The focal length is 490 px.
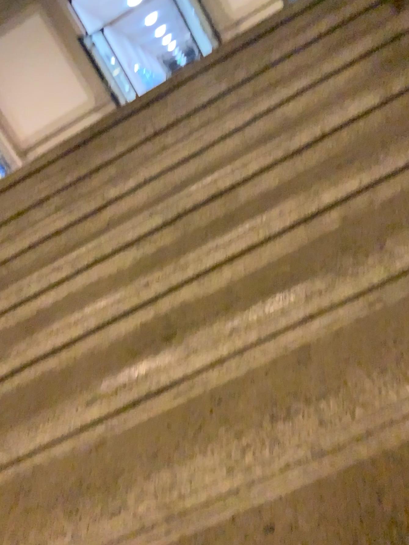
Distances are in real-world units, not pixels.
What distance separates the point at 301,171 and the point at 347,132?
0.23m

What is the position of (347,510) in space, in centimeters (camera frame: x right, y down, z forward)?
(30, 50, 104)

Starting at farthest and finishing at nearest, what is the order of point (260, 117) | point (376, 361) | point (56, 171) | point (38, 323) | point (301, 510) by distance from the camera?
point (56, 171) → point (260, 117) → point (38, 323) → point (376, 361) → point (301, 510)

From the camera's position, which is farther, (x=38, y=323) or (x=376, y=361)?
(x=38, y=323)

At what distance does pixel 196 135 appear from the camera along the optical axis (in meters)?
2.22

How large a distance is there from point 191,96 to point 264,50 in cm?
43

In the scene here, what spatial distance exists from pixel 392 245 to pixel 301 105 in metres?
0.94

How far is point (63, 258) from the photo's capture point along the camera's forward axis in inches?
83.5

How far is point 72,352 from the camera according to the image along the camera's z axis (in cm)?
183

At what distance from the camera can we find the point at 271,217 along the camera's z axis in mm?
1706

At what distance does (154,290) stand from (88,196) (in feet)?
2.82

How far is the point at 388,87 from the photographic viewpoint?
70.5 inches

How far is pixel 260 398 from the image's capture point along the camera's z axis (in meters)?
1.27

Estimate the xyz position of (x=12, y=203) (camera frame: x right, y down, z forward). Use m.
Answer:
(-1.05, -0.38, 2.67)

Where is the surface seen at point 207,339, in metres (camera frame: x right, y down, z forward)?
(0.01, 0.20, 1.44)

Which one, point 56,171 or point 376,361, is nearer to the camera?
point 376,361

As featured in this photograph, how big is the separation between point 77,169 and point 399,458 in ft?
7.05

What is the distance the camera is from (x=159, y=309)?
1.74m

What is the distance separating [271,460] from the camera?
115 cm

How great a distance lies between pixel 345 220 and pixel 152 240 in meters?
0.78

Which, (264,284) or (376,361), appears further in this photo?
(264,284)

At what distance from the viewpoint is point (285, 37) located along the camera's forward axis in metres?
2.41

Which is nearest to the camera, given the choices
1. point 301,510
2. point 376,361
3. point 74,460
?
point 301,510
